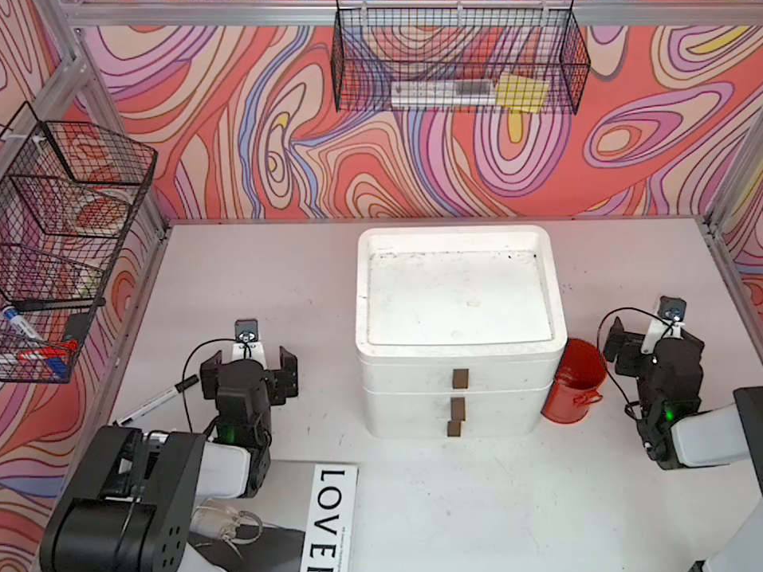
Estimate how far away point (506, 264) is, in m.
0.85
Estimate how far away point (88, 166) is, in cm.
99.6
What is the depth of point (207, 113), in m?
1.07
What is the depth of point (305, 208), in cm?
124.4
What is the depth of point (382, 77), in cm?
102.5
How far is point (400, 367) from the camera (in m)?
0.76
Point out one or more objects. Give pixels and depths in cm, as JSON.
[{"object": "white three-drawer cabinet", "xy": [460, 331], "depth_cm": 76.9}, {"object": "yellow sponge in basket", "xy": [519, 92], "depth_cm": 92.6}, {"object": "clear box in basket", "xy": [448, 92], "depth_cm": 82.8}]
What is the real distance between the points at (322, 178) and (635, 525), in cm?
82.6
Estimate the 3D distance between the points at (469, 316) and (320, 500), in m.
0.34
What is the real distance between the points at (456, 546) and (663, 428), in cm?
33.1
